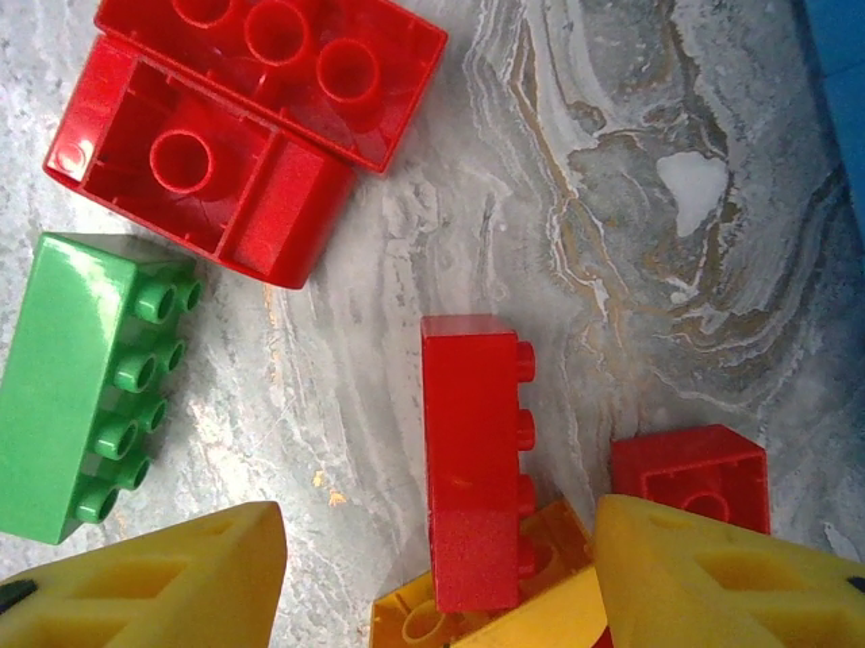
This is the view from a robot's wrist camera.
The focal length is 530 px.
Prompt: If the yellow-orange brick seen at (541, 601) started tipping sideways toward the green brick seen at (88, 392), which side of the yellow-orange brick seen at (541, 601), left or right as the camera sees it, would need a brace?
Response: Left

Prompt: Right or left: which direction should I push the small red brick seen at (689, 473) to widen its gap from the photo's centre line?
Response: Right

Prompt: Suppose a toss meant for the yellow-orange brick seen at (541, 601) hit the small red brick seen at (689, 473) instead. Did it go wide to the left or right of the target, as seen by the camera?
Response: Right

Prompt: Facing the lens head-on, would the green brick seen at (88, 392) be off to your right or left?
Response: Right

Prompt: If the picture were mirrored top-to-bottom, would the yellow-orange brick seen at (541, 601) then sit nearer the top edge than the green brick seen at (88, 392)?
Response: Yes

